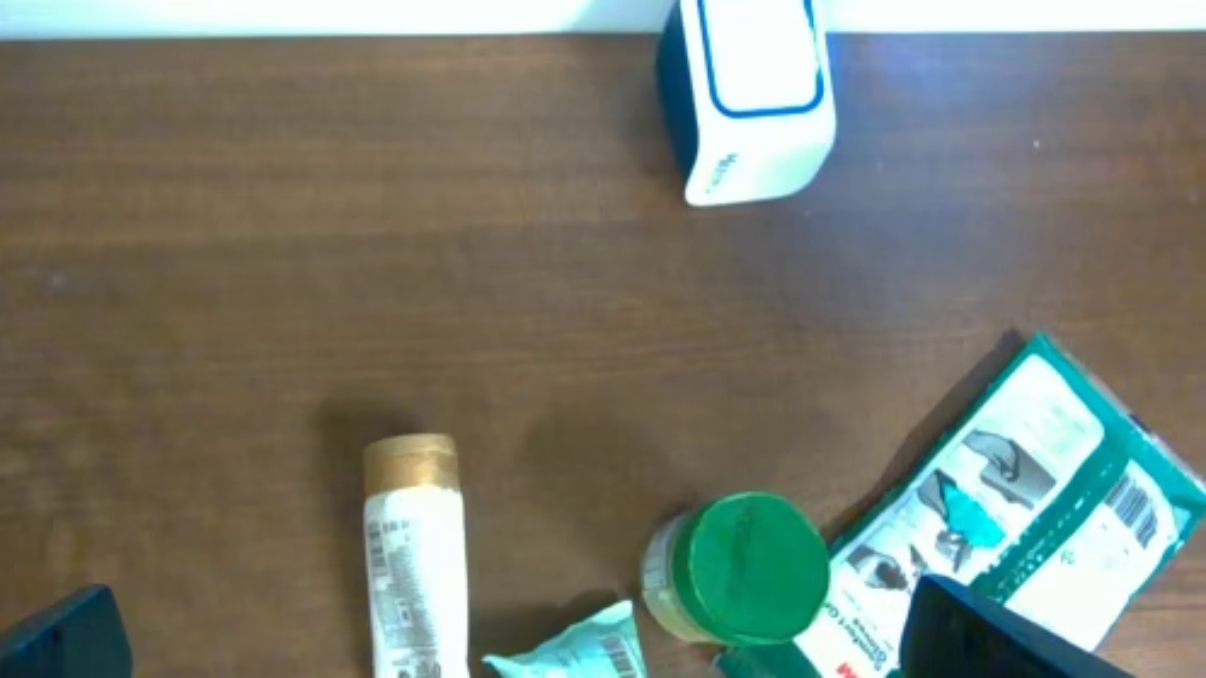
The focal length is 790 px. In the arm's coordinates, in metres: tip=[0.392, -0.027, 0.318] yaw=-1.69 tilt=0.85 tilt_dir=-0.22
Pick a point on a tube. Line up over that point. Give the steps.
Tube: pixel (425, 671)
Where the gripper would land: (445, 654)
Gap right in the image ≈ -0.009 m
Gap up in the image ≈ -0.008 m
Image right, in the arm's axes = (cos(yaw), sin(yaw)) = (cos(-1.69), sin(-1.69)) = (-0.119, -0.993)
Image up, in the arm's axes = (-sin(yaw), cos(yaw)) = (0.993, -0.119)
Move = gap right × image right + gap up × image up = -0.009 × (-0.119, -0.993) + (-0.008) × (0.993, -0.119) = (-0.007, 0.010) m
Goal = tip + move = (0.392, -0.027) + (-0.007, 0.010) = (0.385, -0.017) m
Length of the move = √((-0.007)² + 0.010²) = 0.012 m
Lined up before moving (within 0.02 m)? 0.012 < 0.02, so yes
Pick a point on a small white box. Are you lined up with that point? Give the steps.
Small white box: pixel (747, 93)
Where the gripper would land: (445, 654)
Gap right in the image ≈ 0.161 m
Gap up in the image ≈ 0.309 m
Image right, in the arm's axes = (cos(yaw), sin(yaw)) = (cos(-1.69), sin(-1.69)) = (-0.119, -0.993)
Image up, in the arm's axes = (-sin(yaw), cos(yaw)) = (0.993, -0.119)
Move = gap right × image right + gap up × image up = 0.161 × (-0.119, -0.993) + 0.309 × (0.993, -0.119) = (0.288, -0.197) m
Goal = tip + move = (0.392, -0.027) + (0.288, -0.197) = (0.680, -0.224) m
Length of the move = √(0.288² + (-0.197)²) = 0.349 m
Lined up (within 0.02 m)? 0.349 ≥ 0.02, so no
